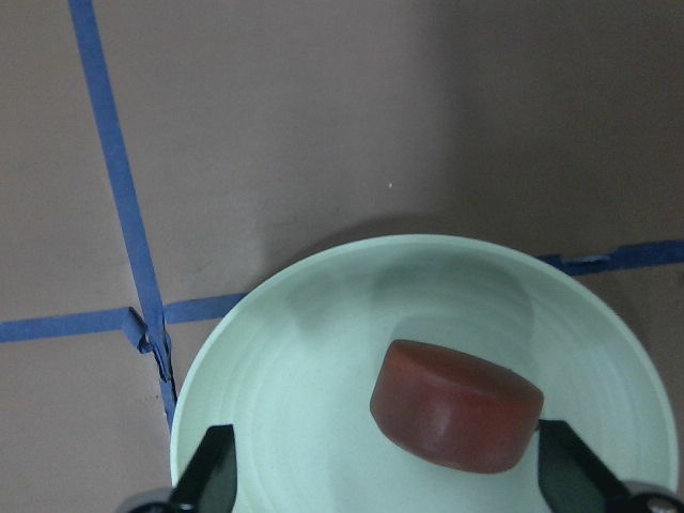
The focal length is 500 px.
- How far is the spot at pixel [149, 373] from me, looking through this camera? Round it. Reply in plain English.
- Approximately 23cm.
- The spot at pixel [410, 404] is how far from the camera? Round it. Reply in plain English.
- It's 18cm away.
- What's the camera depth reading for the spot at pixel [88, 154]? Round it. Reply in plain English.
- The camera is 21cm from the spot at pixel [88, 154].
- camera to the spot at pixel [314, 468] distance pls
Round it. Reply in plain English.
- Depth: 22cm.
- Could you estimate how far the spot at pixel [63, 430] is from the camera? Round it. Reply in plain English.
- It's roughly 24cm from the lens.
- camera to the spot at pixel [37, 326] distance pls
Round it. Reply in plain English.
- It's about 23cm away.
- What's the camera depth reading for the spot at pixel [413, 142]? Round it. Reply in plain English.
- Roughly 20cm.
